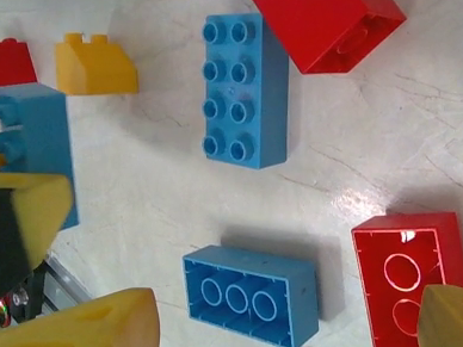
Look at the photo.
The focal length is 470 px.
In this picture, how far from the camera is the small blue brick at (31,140)? A rough figure will do. Don't use digits.
Nineteen centimetres
How far is the small blue brick at (31,140) displaced sideways from the gripper fingers? A rough figure will do. Don't use digits.
Left eleven centimetres
